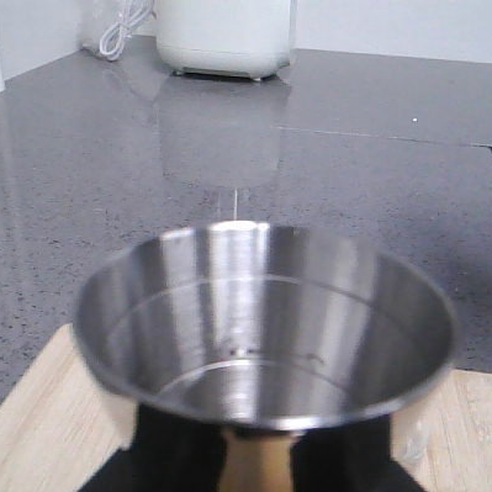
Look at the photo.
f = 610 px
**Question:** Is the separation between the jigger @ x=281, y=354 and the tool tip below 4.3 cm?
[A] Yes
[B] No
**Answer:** A

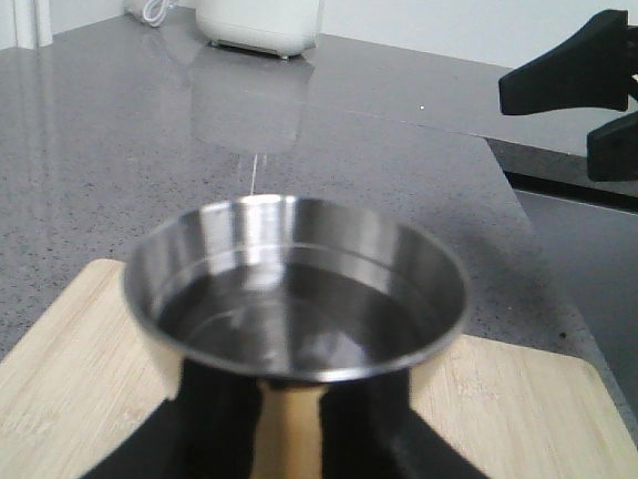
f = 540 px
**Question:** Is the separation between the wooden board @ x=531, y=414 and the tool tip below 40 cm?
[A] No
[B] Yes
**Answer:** B

